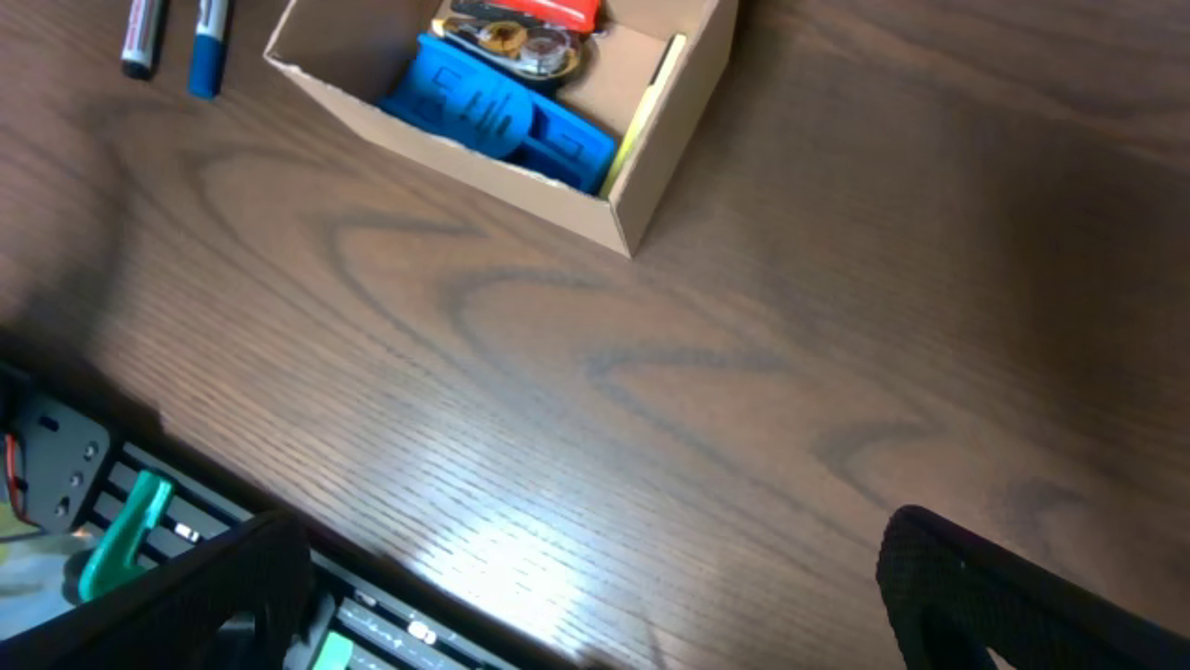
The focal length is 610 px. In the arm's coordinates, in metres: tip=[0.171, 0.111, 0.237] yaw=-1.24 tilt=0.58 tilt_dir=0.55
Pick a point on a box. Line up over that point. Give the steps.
Box: pixel (341, 47)
Going straight down, the gripper lands at: (654, 454)
Gap right in the picture ≈ -0.169 m
Gap up in the picture ≈ 0.222 m
Picture right, in the arm's axes = (cos(yaw), sin(yaw)) = (cos(-1.24), sin(-1.24)) = (0.325, -0.946)
Picture up, in the arm's axes = (-sin(yaw), cos(yaw)) = (0.946, 0.325)
Move = gap right × picture right + gap up × picture up = -0.169 × (0.325, -0.946) + 0.222 × (0.946, 0.325) = (0.155, 0.232) m
Target = tip + move = (0.171, 0.111) + (0.155, 0.232) = (0.326, 0.343) m
Distance to move = √(0.155² + 0.232²) = 0.279 m
Lined up already (within 0.02 m)? 0.279 ≥ 0.02, so no
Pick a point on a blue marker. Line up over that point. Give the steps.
Blue marker: pixel (205, 92)
Going straight down, the gripper lands at: (654, 454)
Gap right in the picture ≈ -0.293 m
Gap up in the picture ≈ 0.231 m
Picture right, in the arm's axes = (cos(yaw), sin(yaw)) = (cos(-1.24), sin(-1.24)) = (0.325, -0.946)
Picture up, in the arm's axes = (-sin(yaw), cos(yaw)) = (0.946, 0.325)
Move = gap right × picture right + gap up × picture up = -0.293 × (0.325, -0.946) + 0.231 × (0.946, 0.325) = (0.123, 0.352) m
Target = tip + move = (0.171, 0.111) + (0.123, 0.352) = (0.294, 0.463) m
Distance to move = √(0.123² + 0.352²) = 0.373 m
Lined up already (within 0.02 m)? 0.373 ≥ 0.02, so no
